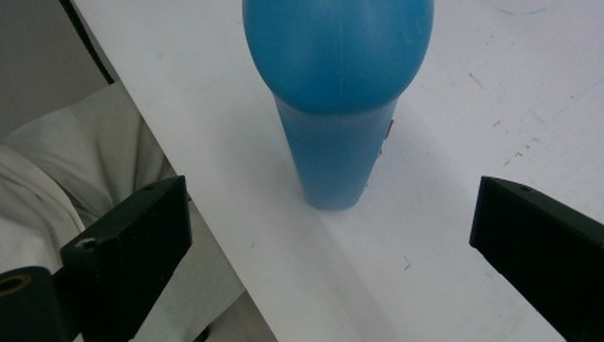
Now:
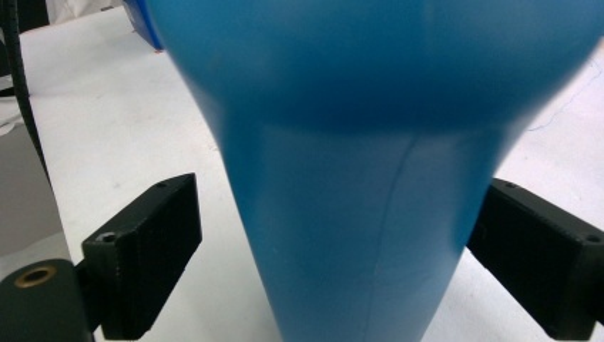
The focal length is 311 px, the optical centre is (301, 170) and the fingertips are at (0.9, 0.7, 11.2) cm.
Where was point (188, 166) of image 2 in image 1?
[218, 38]
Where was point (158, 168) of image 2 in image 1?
[193, 40]
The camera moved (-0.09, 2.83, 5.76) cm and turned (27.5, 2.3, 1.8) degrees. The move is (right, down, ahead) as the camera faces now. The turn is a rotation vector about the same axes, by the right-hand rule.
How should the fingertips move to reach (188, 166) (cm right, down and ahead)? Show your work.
Match in image 1: (218, 38)
Lens distortion: small
Without the rotation = (218, 38) rotated by (-27.5, -2.3, -1.8) degrees = (210, 197)
Disparity in y = 197 - 166 = 31 px
Pixels from centre = 197 - 170 = 27 px
Depth = (focal length · move down - pixels from centre · move ahead) / disparity = (311 · 2.83 - 27 · 5.76) / 31 = (880.13 - 155.52) / 31 = 724.61 / 31 = 23.4 cm
Right of the camera = (x - centre x) · depth / focal length = (188 - 301) · 23.4 / 311 = -8.5 cm
Down from the camera = (y - centre y) · depth / focal length = (166 - 170) · 23.4 / 311 = -0.3 cm
Offset = (right, down, depth) - fingertips = (-8.5, -0.3, 23.4) - (0.9, 0.7, 11.2) = (-9.4, -1.0, 12.2) cm
Would closing now pinch that exact spot? no
